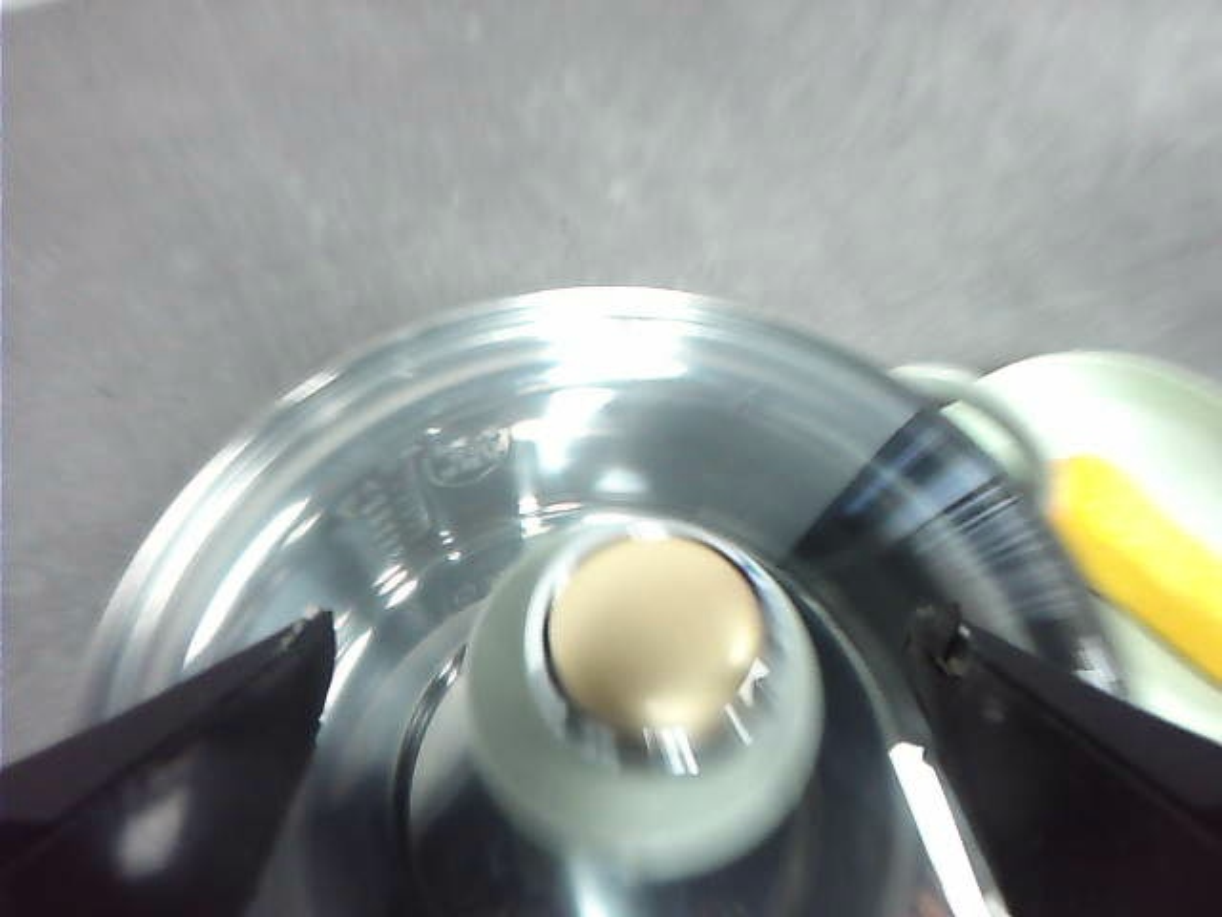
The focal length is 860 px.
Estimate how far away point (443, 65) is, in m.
0.51
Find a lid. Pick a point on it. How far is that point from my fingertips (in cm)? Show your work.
Where the fingertips would meet: at (624, 635), depth ≈ 13.3 cm
Lid: at (621, 535), depth ≈ 16.1 cm
Forward = object depth − fingertip depth = 16.1 − 13.3 = 2.8 cm
Right of the fingertips ≈ -0.1 cm
Down from the fingertips ≈ -1.3 cm
Total distance = √(forward² + right² + down²) = √(2.8² + (-0.1)² + (-1.3)²) = 3.1 cm
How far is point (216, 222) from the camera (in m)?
0.44
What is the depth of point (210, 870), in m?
0.10
